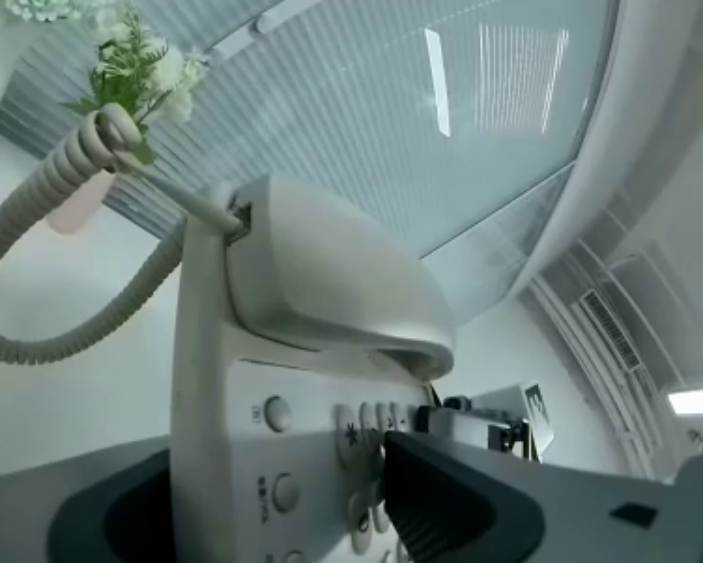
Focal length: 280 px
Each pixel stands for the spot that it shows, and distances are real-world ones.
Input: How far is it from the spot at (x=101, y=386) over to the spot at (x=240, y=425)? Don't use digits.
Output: Thirteen inches
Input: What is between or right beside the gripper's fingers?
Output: The base of a pale desk phone, near its keypad, is between the gripper's fingers, though it's hard to tell whether they are touching it.
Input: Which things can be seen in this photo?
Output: A pale corded phone, its coiled cord, white flowers with green leaves in a pinkish vase, slatted blinds, an air vent and the dark gripper fingers can be seen.
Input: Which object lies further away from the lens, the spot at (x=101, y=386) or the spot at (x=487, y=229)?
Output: The spot at (x=487, y=229)
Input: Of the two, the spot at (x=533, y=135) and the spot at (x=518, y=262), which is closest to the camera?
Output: The spot at (x=533, y=135)
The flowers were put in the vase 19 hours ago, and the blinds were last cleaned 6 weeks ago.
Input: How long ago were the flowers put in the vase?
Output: The flowers were put in the vase 19 hours ago.
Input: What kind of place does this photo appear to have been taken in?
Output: It appears to be an indoor room with white walls and a large window or glass panel with slatted blinds.
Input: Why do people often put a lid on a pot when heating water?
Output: A lid keeps heat and steam in, so the water boils sooner.
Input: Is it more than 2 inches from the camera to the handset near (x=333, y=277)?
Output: Yes
